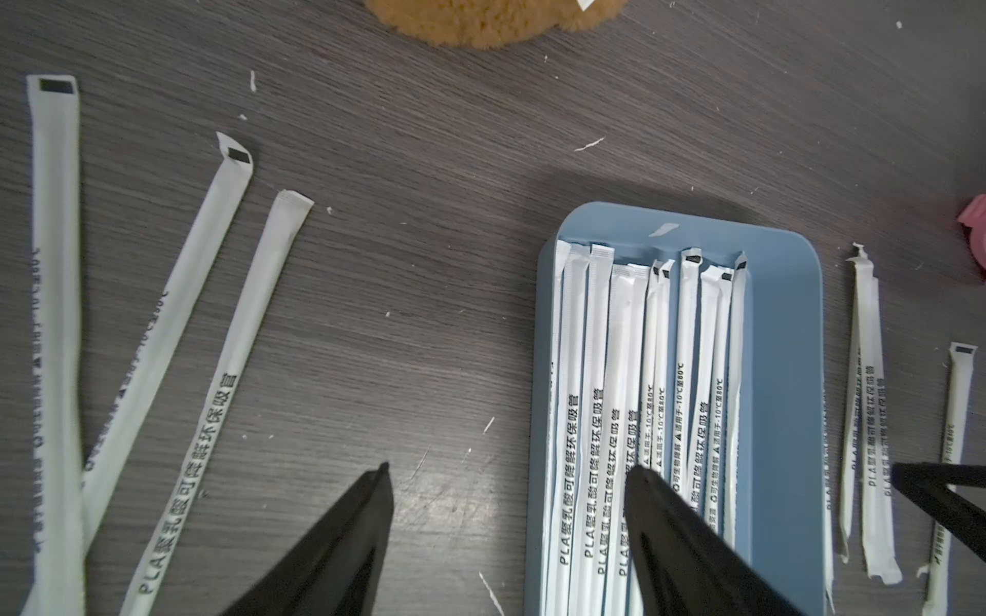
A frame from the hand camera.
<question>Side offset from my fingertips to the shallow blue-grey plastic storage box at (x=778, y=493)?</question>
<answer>18.5 cm to the right</answer>
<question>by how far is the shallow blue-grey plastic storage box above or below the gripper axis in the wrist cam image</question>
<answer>12.2 cm down</answer>
